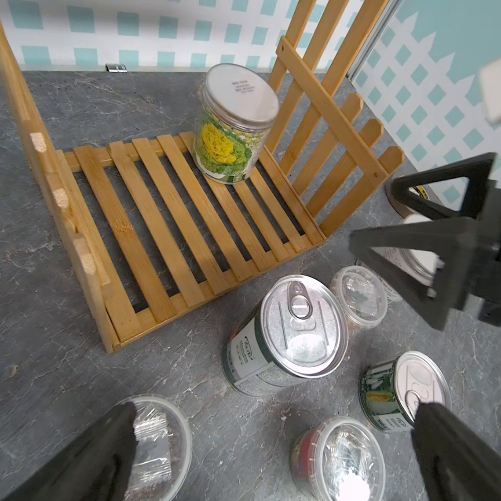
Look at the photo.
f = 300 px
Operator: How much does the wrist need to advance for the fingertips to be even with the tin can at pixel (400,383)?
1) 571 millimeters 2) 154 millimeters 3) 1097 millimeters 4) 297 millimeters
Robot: 2)
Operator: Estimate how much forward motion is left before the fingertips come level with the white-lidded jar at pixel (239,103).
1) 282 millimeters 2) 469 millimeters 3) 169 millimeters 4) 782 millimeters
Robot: 1)
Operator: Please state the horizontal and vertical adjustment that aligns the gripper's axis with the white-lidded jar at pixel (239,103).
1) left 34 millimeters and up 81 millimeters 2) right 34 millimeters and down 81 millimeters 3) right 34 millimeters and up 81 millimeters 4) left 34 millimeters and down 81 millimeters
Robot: 1)
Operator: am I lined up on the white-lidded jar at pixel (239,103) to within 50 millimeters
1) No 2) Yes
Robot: 1)
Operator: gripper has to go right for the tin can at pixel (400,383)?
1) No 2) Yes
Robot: 2)
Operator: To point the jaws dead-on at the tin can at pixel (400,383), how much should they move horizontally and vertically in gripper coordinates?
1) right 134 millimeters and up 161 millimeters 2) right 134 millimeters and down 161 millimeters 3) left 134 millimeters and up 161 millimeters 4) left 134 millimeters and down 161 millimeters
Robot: 2)
